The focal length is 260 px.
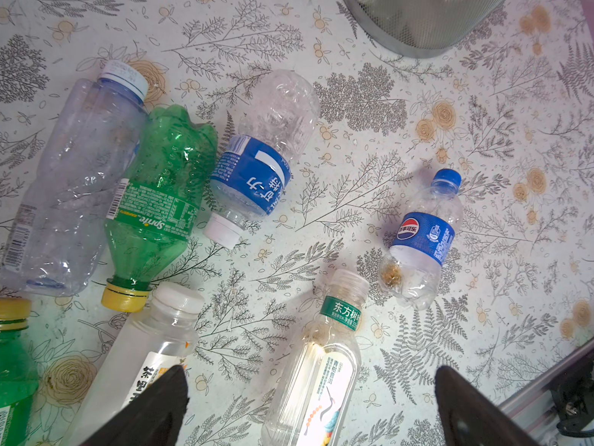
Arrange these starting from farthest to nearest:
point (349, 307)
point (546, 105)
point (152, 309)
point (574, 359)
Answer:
point (546, 105) → point (574, 359) → point (349, 307) → point (152, 309)

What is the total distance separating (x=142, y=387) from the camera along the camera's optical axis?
19.1cm

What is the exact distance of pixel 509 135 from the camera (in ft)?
1.217

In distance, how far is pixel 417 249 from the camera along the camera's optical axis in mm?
254

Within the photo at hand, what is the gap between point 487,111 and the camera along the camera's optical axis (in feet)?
1.204

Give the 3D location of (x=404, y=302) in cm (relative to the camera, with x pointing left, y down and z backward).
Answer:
(-12.5, 8.7, -28.5)

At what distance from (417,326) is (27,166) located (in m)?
0.427

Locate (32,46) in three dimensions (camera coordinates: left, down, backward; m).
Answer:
(0.242, -0.152, -0.259)

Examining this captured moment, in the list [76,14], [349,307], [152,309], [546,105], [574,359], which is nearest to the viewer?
[152,309]

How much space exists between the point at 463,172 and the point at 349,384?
30.1 cm

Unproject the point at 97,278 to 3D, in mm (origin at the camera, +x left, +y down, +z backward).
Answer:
(182, 48, -244)

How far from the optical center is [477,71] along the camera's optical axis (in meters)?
0.372

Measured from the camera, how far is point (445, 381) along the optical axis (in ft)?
0.266

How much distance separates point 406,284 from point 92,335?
0.996 ft

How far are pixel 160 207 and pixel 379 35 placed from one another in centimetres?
32.6

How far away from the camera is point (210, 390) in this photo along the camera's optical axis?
251 millimetres

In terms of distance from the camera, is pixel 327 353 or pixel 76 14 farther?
pixel 76 14

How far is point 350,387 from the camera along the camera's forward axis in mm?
221

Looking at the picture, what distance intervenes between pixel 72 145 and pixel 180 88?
0.383 feet

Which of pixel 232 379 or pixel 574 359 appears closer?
pixel 232 379

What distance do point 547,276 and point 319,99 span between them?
41.0cm

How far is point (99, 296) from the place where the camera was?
0.243 m

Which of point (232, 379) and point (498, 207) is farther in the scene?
point (498, 207)
